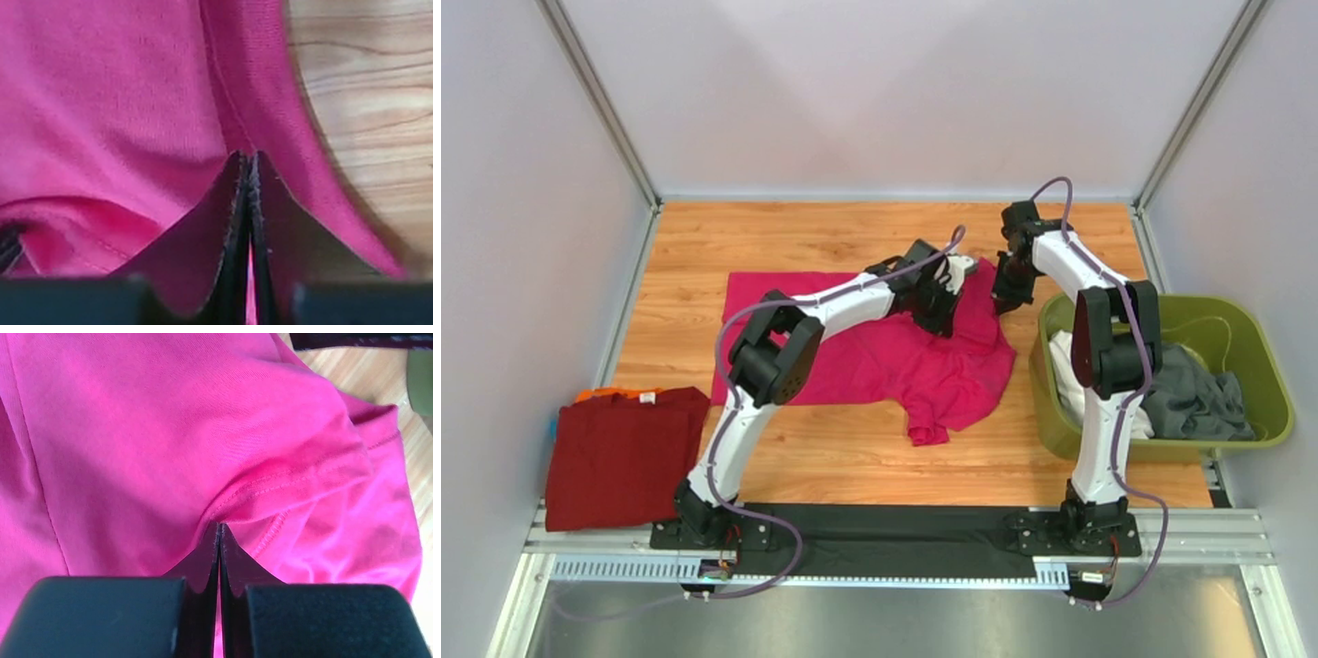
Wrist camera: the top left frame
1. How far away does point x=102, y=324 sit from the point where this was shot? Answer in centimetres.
about 3.3 centimetres
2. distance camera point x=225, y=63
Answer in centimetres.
about 15.6 centimetres
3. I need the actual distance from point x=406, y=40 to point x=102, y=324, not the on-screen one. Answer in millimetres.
about 133 millimetres
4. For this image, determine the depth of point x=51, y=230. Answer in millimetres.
about 210 millimetres
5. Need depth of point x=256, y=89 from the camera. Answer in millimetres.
about 161 millimetres
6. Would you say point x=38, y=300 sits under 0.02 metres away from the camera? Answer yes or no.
no
